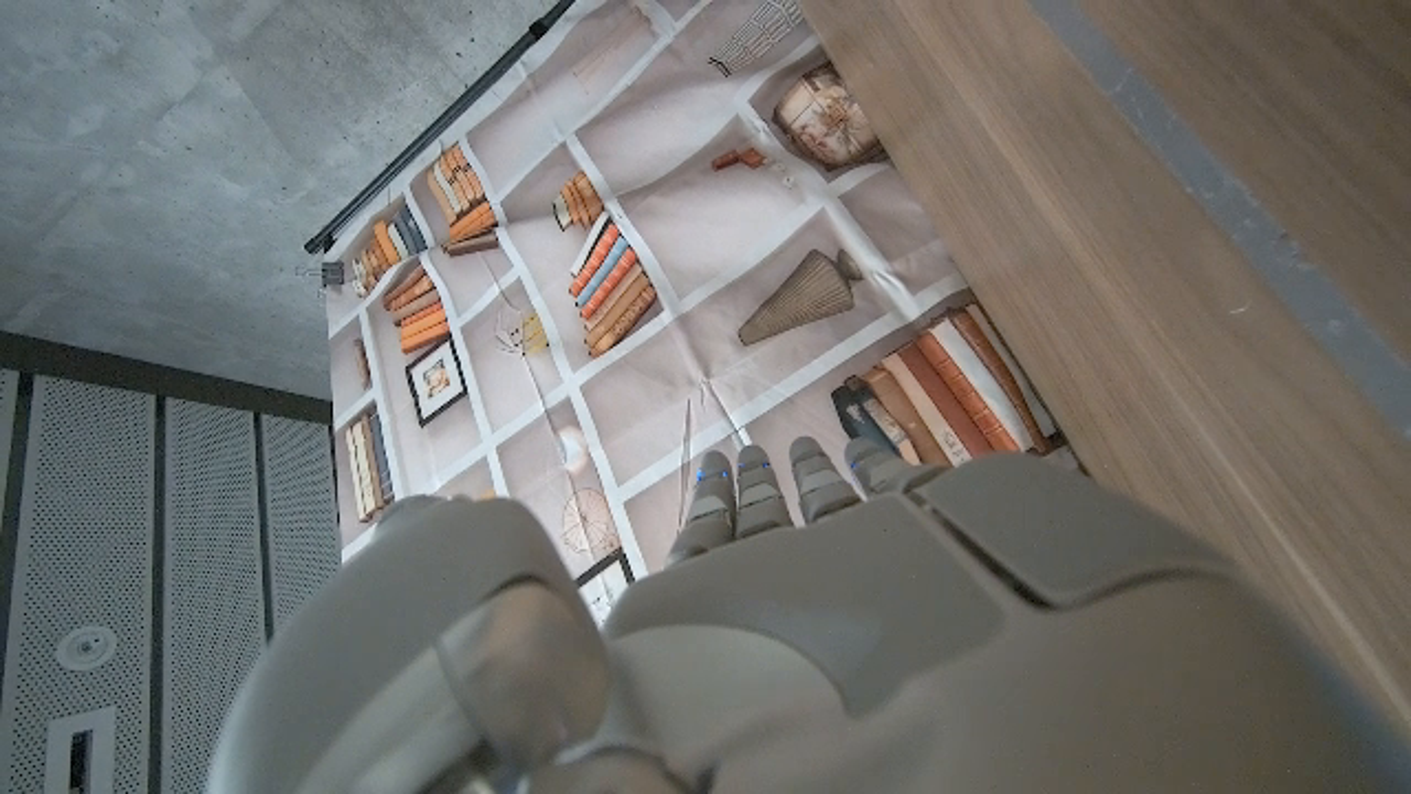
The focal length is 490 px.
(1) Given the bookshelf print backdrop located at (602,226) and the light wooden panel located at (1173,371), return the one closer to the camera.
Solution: the light wooden panel
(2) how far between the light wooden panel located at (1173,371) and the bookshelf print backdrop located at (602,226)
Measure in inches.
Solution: approximately 22.2 inches
